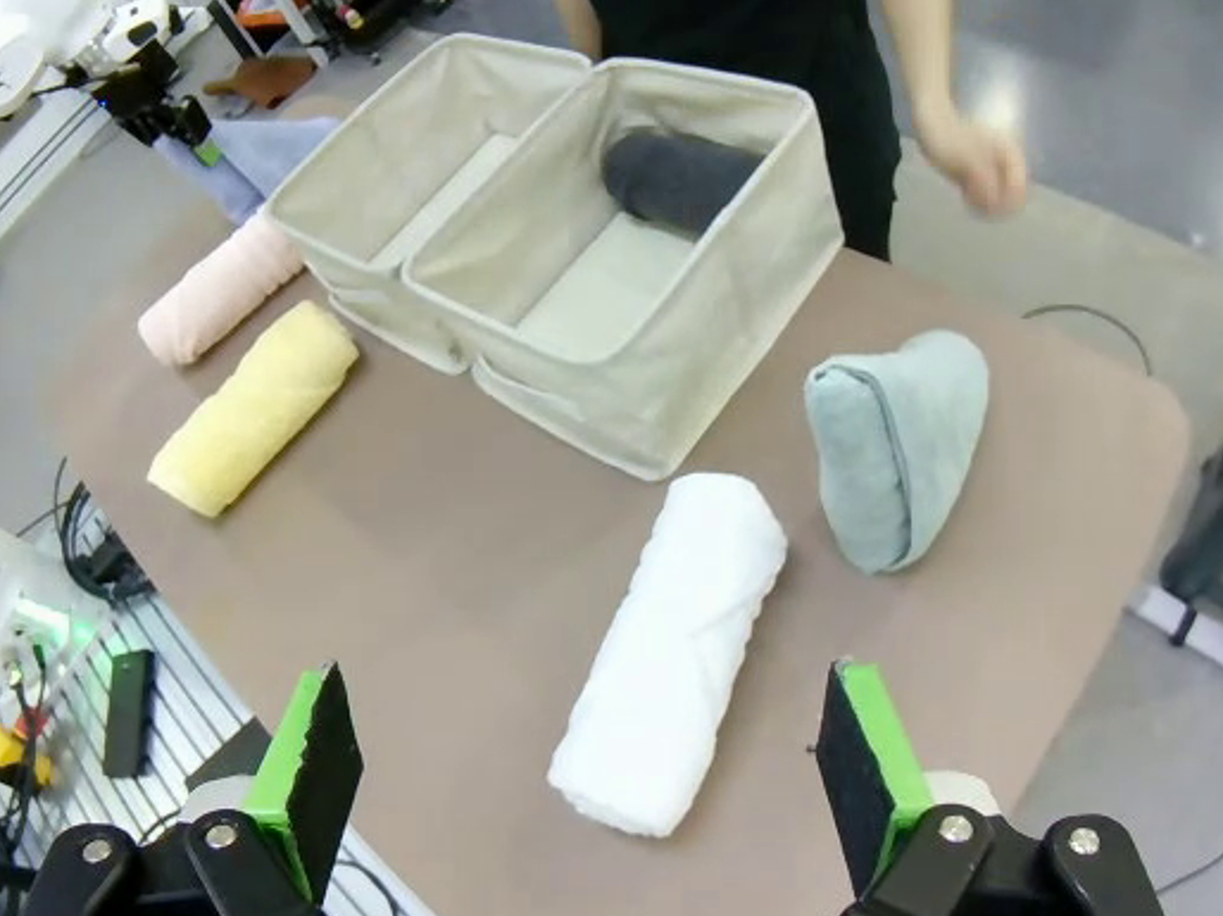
> Suppose the image is a map with north at the top. Is the white roll at pixel (629, 767) north of the pink roll at pixel (239, 277)?
no
> A robot reported the pink roll at pixel (239, 277) as the more distant object compared with the white roll at pixel (629, 767). Was that report accurate?
yes
> If you ran a tape measure from the lens to each object, which of the white roll at pixel (629, 767) or the pink roll at pixel (239, 277) would give the larger reading?
the pink roll
> Suppose the white roll at pixel (629, 767) is moved to where the yellow roll at pixel (286, 379) now sits. Which way does it go in the image, left or right?
left
> If the photo were rotated 90 degrees counterclockwise, would the white roll at pixel (629, 767) appear below or above the yellow roll at pixel (286, 379)?
above
> Pulling the pink roll at pixel (239, 277) toward the side edge of the photo it's farthest from: right or left?
right
